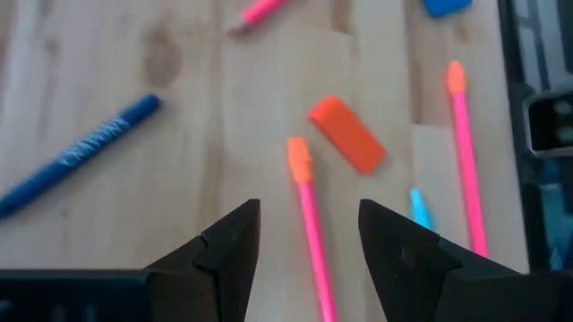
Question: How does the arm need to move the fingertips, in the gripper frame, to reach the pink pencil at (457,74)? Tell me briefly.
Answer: Approximately 11.3 cm right, 4.5 cm up and 12.4 cm forward.

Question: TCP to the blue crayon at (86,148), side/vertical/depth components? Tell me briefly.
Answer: Move the gripper 10.3 cm left, 1.7 cm up and 3.0 cm forward.

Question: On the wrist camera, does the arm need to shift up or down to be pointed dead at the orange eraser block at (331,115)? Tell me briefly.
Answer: Move the hand up.

